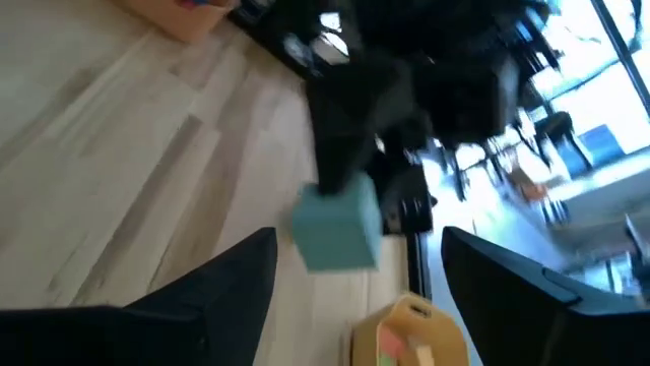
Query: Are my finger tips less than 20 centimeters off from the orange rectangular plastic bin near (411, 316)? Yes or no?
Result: no
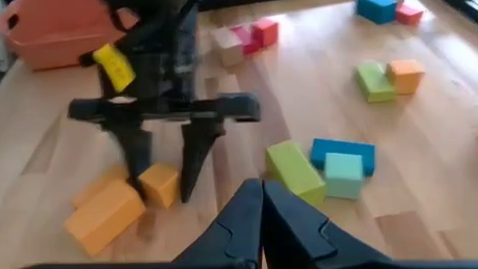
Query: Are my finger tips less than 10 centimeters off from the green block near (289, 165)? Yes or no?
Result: no
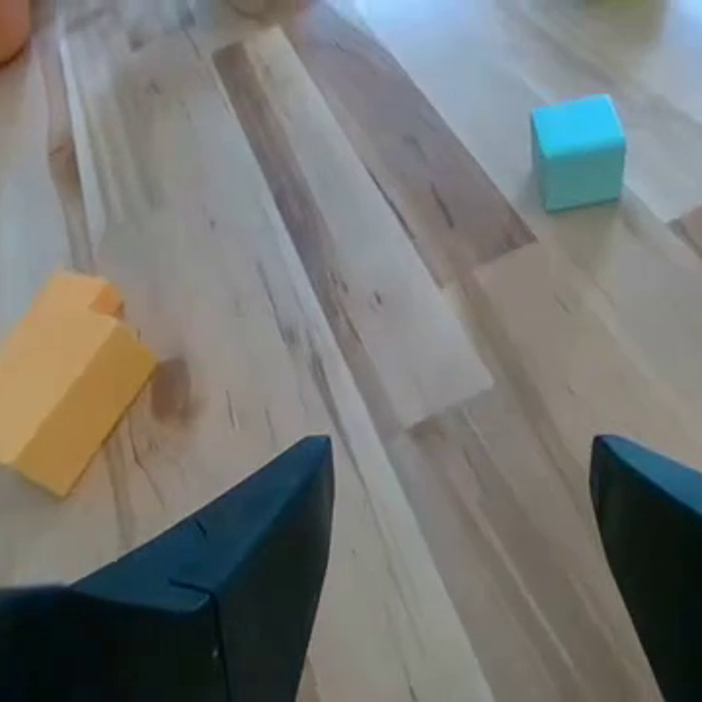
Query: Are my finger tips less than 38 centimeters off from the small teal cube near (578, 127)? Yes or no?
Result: yes
